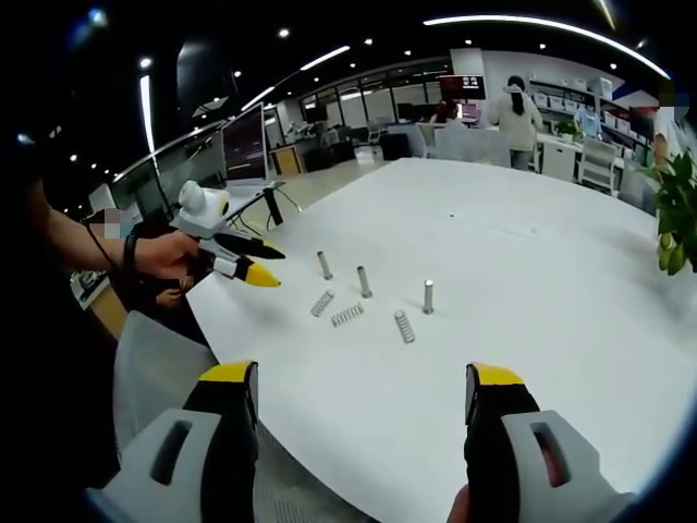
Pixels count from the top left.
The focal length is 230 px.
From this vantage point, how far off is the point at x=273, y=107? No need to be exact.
About 487 centimetres.
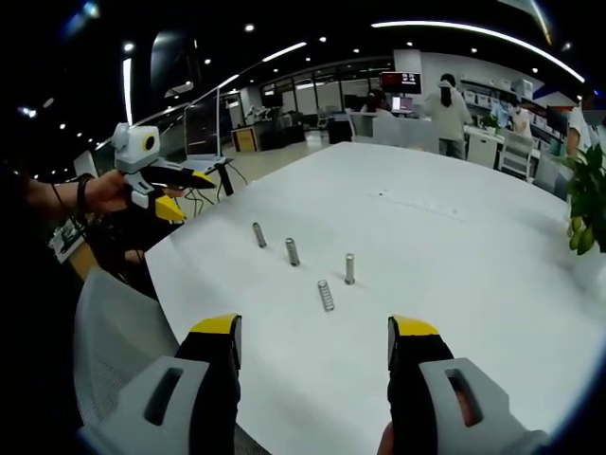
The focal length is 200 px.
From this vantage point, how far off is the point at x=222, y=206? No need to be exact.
About 63 centimetres.
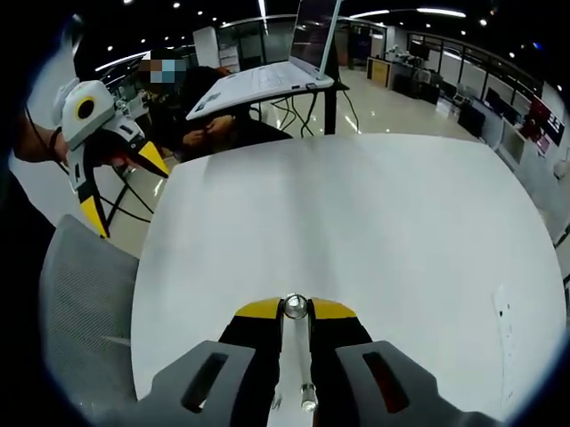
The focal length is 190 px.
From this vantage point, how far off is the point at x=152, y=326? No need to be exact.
About 18 centimetres.
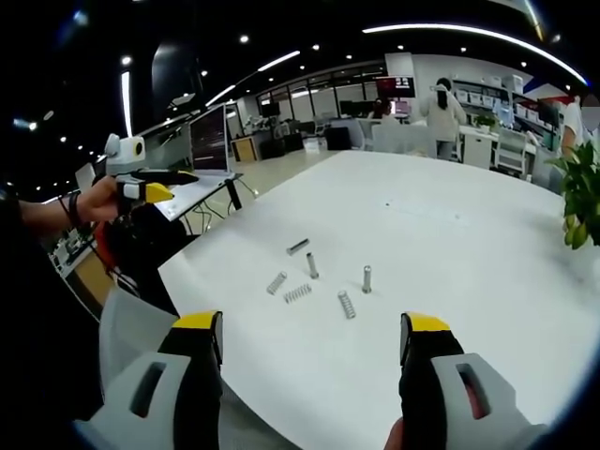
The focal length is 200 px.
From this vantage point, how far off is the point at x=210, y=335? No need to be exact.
About 11 centimetres.
